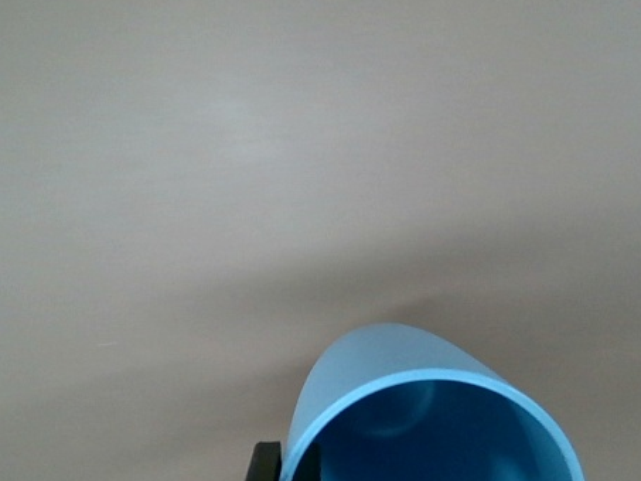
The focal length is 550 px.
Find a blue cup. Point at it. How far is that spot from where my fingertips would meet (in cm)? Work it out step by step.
Where the fingertips would meet: at (285, 475), depth: about 16.4 cm
Blue cup: at (420, 432), depth: about 25.2 cm
Ahead = object depth - fingertip depth = 25.2 - 16.4 = 8.8 cm
Right of the fingertips: about 5.7 cm
Down from the fingertips: about 1.3 cm
Straight-line distance = sqrt(ahead^2 + right^2 + down^2) = sqrt(8.8^2 + 5.7^2 + 1.3^2) = 10.6 cm
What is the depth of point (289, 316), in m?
0.360
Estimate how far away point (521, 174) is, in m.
0.348
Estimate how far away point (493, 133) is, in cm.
34.4
